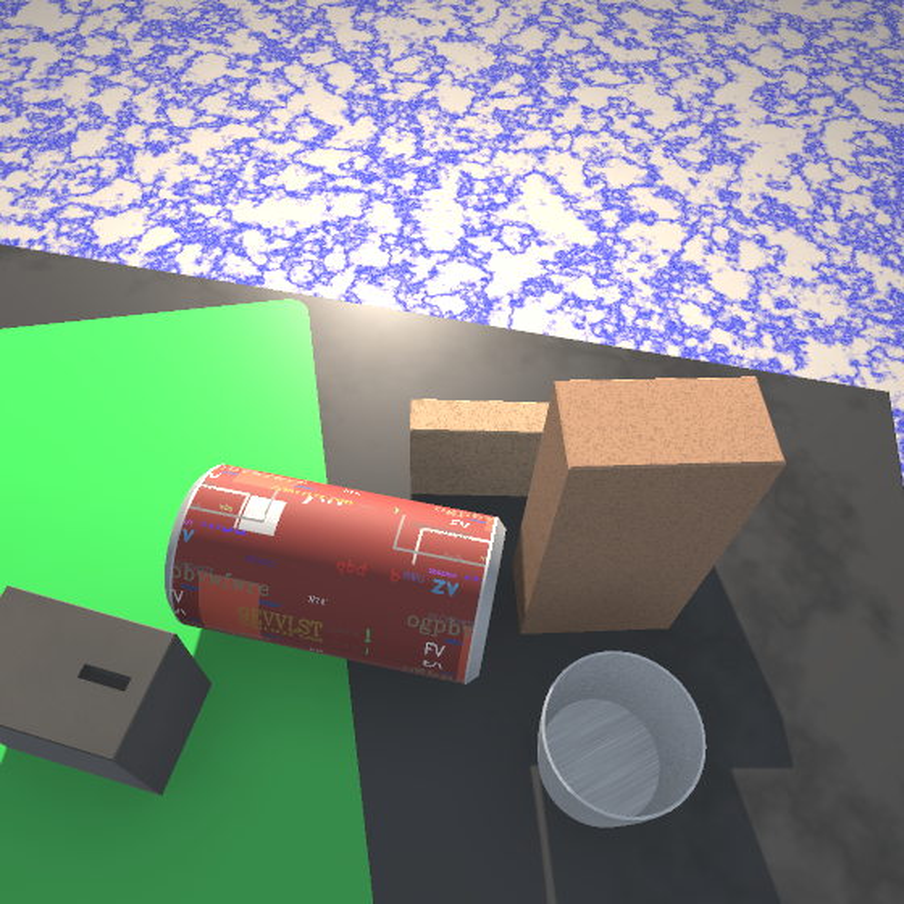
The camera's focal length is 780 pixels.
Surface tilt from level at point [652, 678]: 86°
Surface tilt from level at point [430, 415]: 0°
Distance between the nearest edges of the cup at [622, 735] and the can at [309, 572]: 2.6 cm
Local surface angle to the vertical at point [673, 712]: 5°
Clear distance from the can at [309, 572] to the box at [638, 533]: 0.7 cm
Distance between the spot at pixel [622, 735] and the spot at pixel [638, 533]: 9.8 cm
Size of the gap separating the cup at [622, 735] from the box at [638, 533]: 2.5 cm
